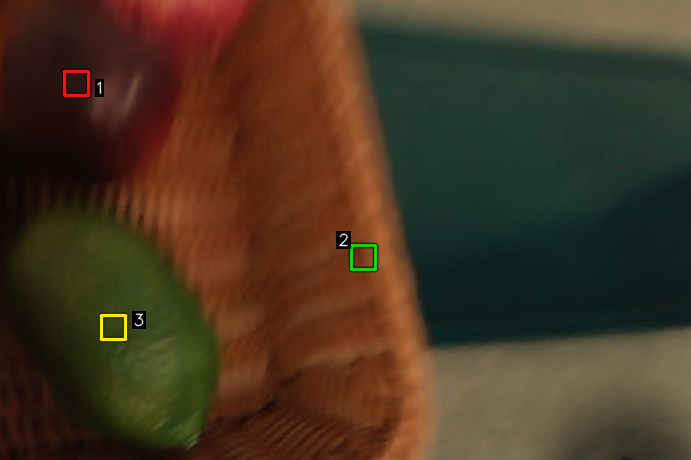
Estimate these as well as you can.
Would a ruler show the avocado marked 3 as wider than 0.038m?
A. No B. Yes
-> B
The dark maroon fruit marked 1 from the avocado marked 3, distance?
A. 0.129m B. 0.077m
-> B
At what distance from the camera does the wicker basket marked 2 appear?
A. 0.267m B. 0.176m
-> A
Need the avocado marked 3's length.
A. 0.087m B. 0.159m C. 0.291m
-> A
